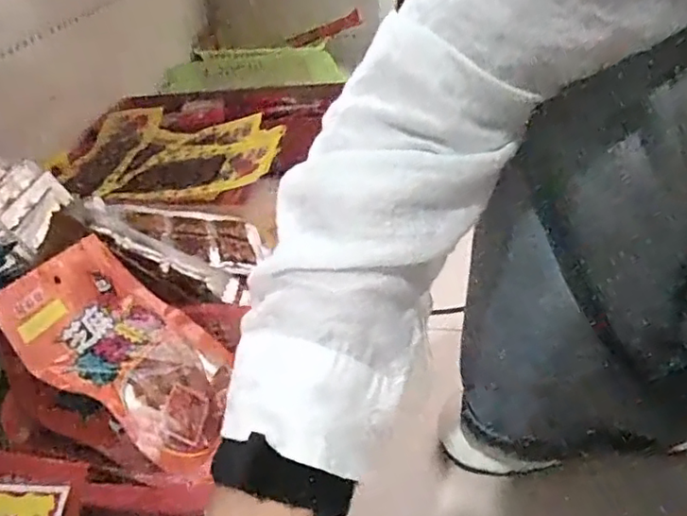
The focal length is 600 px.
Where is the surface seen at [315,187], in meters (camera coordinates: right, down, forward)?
(-0.013, -0.032, 0.276)

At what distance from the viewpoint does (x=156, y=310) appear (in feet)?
1.386

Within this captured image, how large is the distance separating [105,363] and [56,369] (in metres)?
0.029

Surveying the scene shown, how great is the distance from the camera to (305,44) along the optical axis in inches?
42.04

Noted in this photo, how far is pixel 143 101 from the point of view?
0.814m

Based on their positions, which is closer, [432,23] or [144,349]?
[432,23]

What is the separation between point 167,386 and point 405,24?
0.834ft

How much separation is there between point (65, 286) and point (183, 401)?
0.346 feet

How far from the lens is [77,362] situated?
352 millimetres

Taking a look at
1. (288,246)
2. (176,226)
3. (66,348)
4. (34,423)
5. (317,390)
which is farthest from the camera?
(176,226)

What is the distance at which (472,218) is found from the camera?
0.293 m

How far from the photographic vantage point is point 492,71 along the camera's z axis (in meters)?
0.252

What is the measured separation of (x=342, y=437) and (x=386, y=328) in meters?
0.053

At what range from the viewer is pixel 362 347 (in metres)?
0.268

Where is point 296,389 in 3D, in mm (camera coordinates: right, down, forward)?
(-20, 55, 251)

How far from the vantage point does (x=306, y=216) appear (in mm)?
276

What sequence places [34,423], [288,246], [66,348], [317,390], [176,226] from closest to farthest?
[317,390], [288,246], [34,423], [66,348], [176,226]

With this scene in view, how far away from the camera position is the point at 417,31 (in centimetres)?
26.4

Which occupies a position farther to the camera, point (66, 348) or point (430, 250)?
point (66, 348)

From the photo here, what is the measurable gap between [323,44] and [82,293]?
801 millimetres

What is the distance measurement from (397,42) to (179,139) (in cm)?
49.2

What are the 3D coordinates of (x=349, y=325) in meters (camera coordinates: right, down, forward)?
(0.002, 0.030, 0.264)

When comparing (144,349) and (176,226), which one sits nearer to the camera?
(144,349)
